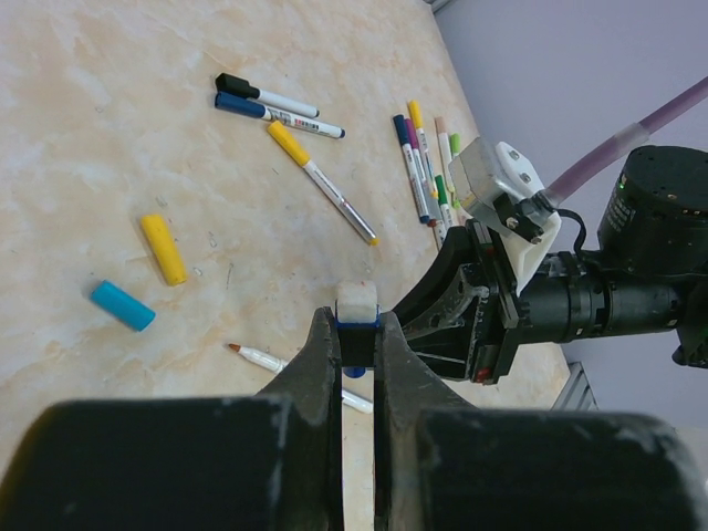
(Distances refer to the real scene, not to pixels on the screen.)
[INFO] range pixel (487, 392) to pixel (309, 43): 425 mm
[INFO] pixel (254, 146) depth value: 337 mm
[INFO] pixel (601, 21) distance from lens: 680 mm
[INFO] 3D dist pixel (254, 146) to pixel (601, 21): 650 mm
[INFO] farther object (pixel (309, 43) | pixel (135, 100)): pixel (309, 43)
